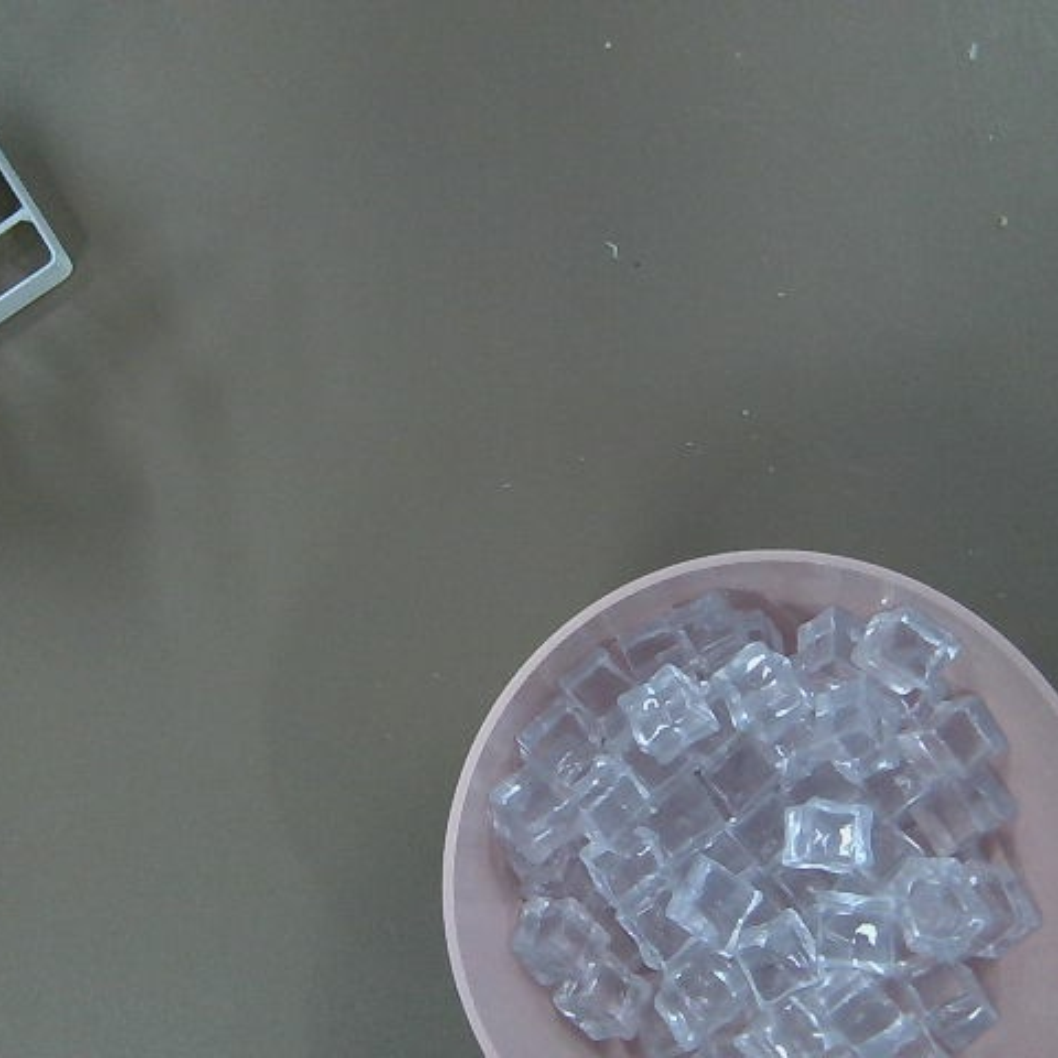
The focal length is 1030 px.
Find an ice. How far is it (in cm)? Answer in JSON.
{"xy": [825, 832], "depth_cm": 33.4}
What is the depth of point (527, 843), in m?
0.338
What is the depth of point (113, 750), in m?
0.411
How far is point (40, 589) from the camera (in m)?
0.418
